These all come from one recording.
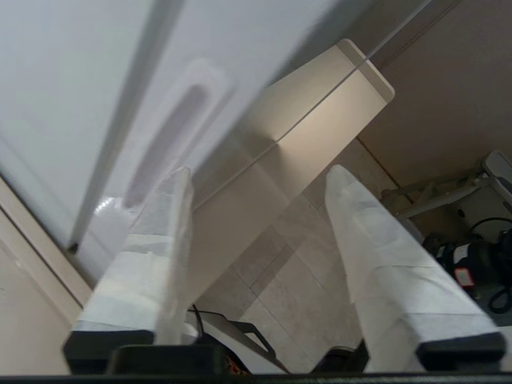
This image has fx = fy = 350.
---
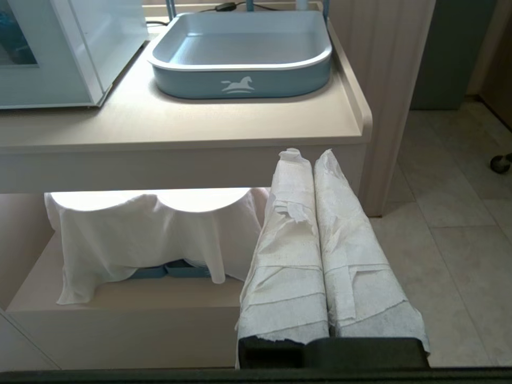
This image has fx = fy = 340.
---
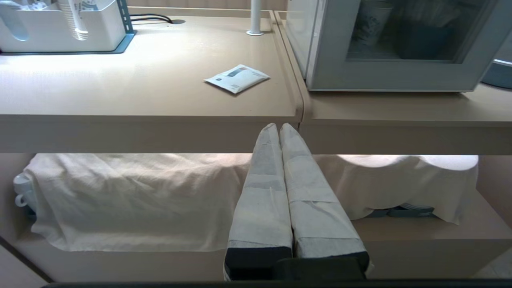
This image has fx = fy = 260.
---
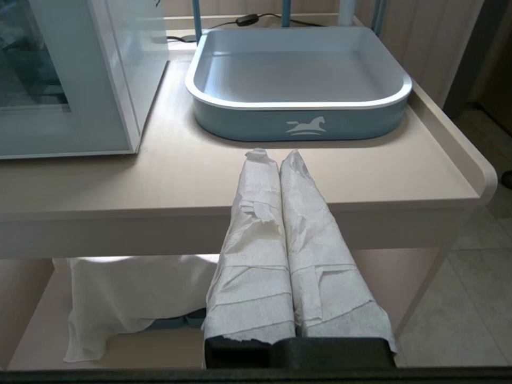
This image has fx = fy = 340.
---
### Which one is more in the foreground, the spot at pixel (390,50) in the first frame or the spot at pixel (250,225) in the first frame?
The spot at pixel (250,225) in the first frame is nearer.

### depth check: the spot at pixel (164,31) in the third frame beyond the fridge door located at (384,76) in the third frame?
yes

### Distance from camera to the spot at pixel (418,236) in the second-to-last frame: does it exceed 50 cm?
yes

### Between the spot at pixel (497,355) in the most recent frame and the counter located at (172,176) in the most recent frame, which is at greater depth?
Looks like the spot at pixel (497,355) in the most recent frame.

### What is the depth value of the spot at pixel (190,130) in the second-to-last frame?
Looks like 52 cm.

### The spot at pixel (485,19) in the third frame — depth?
Roughly 49 cm from the viewpoint.

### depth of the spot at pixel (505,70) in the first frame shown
Depth: 168 cm.

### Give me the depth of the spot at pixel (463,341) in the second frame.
Roughly 114 cm.

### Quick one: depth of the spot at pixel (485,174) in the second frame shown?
Depth: 170 cm.

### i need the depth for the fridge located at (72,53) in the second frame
54 cm or so.

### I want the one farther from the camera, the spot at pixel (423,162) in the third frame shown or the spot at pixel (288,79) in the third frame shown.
It's the spot at pixel (423,162) in the third frame shown.

